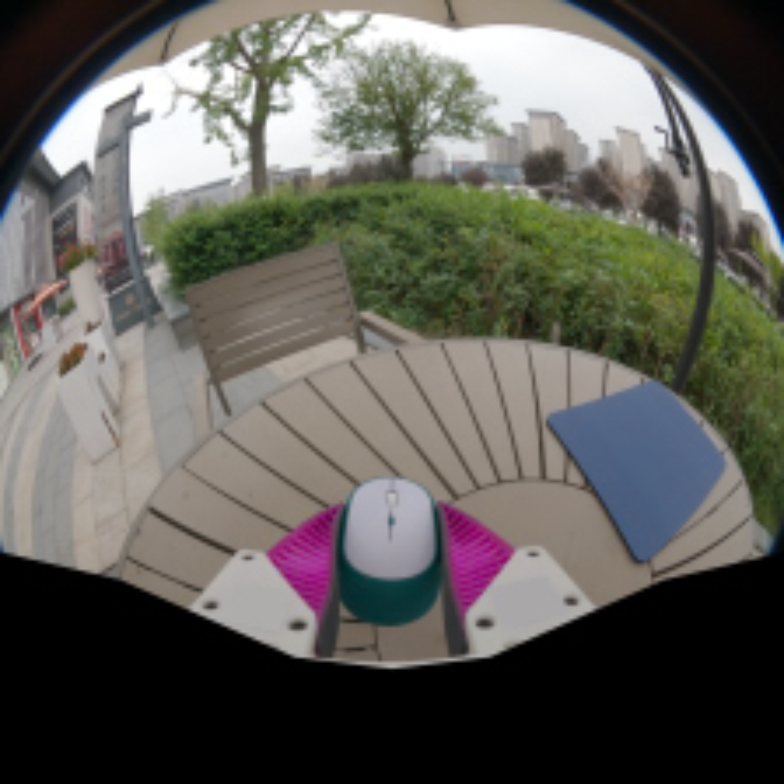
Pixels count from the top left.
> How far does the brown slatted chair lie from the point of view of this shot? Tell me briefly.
Roughly 78.9 centimetres.
